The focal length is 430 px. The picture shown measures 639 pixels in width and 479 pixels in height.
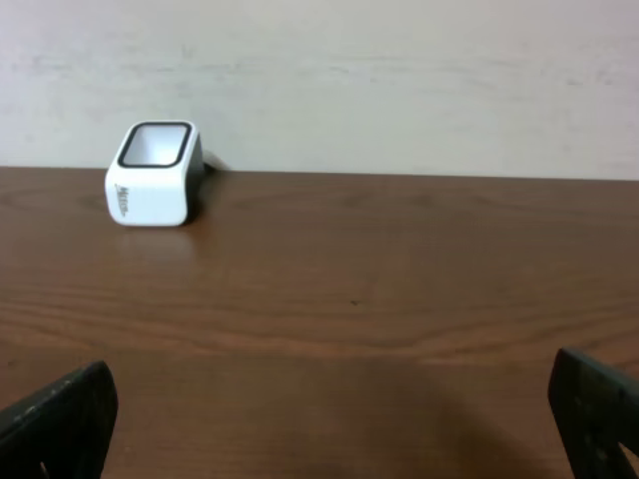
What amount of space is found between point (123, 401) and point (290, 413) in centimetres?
11.4

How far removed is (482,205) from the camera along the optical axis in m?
0.53

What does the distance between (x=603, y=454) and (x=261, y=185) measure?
0.53 m

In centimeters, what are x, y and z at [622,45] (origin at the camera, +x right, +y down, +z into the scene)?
(36.7, -23.5, 51.4)

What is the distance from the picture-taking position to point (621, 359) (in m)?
0.32

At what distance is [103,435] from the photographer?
0.296 ft

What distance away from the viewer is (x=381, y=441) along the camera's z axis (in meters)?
0.27

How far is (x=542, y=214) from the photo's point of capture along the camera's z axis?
20.18 inches

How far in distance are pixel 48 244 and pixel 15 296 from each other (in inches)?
3.48

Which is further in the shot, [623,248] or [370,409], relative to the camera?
[623,248]

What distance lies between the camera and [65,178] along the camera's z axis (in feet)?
2.00

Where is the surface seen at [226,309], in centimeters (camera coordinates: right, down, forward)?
(-7.9, 6.0, 37.1)

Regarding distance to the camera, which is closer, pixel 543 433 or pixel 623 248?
pixel 543 433

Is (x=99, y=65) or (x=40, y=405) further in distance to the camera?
(x=99, y=65)

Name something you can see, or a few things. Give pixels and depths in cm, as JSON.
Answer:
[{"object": "small white box-shaped barcode scanner", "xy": [155, 173], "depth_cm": 46.3}]

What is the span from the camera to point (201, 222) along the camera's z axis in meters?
0.50

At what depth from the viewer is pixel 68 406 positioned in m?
0.08

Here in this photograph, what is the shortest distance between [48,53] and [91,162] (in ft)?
0.49
